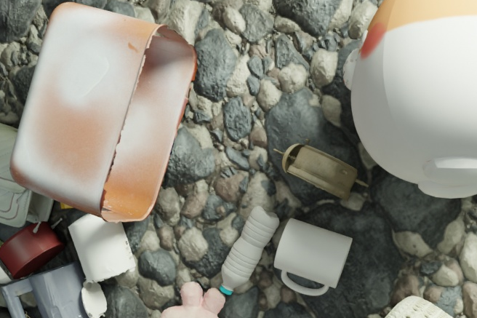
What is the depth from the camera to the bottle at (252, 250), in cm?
97.0
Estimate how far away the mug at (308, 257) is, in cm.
94.4
